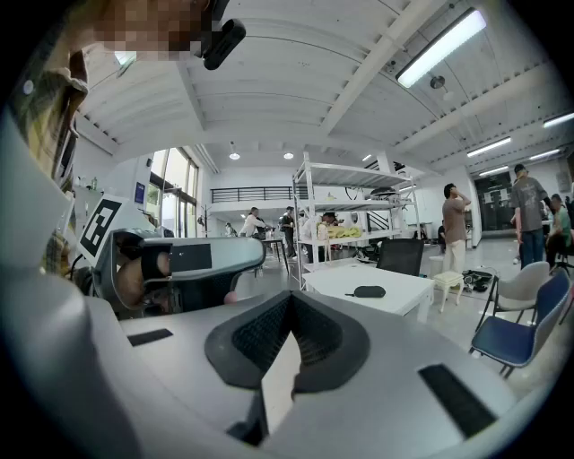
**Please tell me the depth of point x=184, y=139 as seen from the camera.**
The distance between the lens and point x=184, y=139 is 1649 mm.

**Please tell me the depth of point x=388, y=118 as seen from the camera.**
The distance between the lens and point x=388, y=118 is 1680 mm.

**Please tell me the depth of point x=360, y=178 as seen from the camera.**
The distance between the lens and point x=360, y=178 is 1885 mm.

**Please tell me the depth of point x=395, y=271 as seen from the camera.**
The distance between the lens and point x=395, y=271 is 1081 mm.

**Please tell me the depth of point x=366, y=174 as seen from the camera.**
The distance between the lens and point x=366, y=174 is 1696 mm.

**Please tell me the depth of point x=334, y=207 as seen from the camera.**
The distance between the lens and point x=334, y=207 is 1844 mm.

